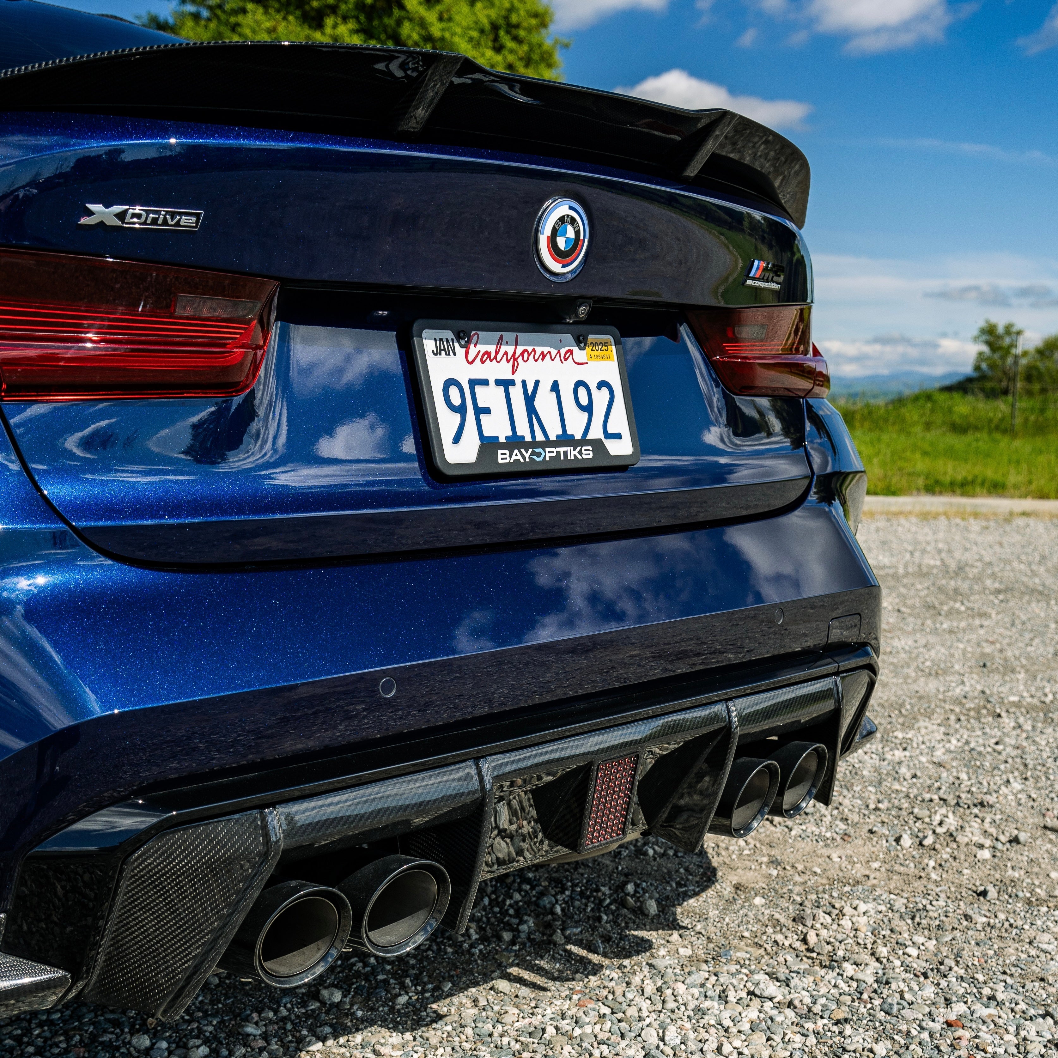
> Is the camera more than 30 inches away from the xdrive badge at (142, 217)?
yes
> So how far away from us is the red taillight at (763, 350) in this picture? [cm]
231.6 centimeters
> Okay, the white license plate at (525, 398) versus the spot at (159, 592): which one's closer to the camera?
the spot at (159, 592)
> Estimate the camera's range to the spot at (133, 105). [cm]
172.1 centimeters
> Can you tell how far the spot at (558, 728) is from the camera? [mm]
1960 millimeters
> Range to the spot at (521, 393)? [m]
2.029 meters
